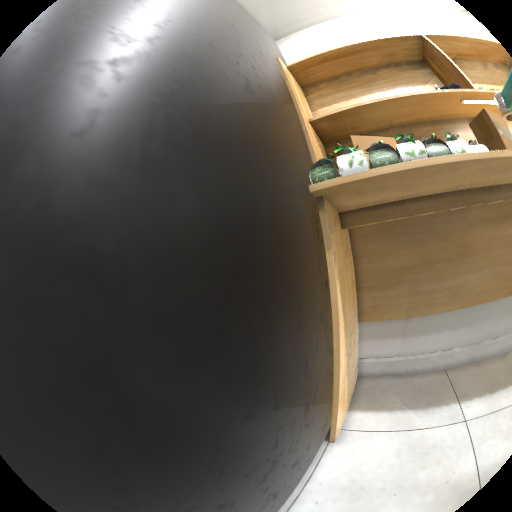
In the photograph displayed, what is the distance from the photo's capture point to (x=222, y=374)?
0.159 metres

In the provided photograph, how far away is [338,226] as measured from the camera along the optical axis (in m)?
0.559

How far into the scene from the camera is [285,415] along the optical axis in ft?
0.777

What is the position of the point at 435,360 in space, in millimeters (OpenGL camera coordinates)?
(816, -475, -525)

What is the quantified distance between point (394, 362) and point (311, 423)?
61.3 centimetres

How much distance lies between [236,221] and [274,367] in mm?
194

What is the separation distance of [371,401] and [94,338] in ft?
2.900

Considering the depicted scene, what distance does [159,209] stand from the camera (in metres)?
0.134

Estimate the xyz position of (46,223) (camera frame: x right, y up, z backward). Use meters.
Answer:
(-0.119, 0.019, -0.064)

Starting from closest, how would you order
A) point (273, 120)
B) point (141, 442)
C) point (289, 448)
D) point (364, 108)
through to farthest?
point (141, 442) → point (289, 448) → point (273, 120) → point (364, 108)

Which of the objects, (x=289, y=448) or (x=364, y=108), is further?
(x=364, y=108)

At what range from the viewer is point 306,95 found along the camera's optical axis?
88.1 centimetres

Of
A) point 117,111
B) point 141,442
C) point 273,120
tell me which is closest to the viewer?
point 141,442

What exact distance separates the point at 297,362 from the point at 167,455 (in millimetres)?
248

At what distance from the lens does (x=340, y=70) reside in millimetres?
700

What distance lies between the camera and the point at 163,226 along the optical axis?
0.136 metres

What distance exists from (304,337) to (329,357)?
0.702 feet

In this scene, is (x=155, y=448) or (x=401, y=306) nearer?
(x=155, y=448)

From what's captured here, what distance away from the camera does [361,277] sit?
2.453ft

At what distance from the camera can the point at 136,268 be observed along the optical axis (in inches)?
4.49

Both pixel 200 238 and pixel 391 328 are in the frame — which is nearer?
pixel 200 238

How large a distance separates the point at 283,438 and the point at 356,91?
1.408m

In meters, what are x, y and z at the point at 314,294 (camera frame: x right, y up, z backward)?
(0.123, -0.081, -0.393)
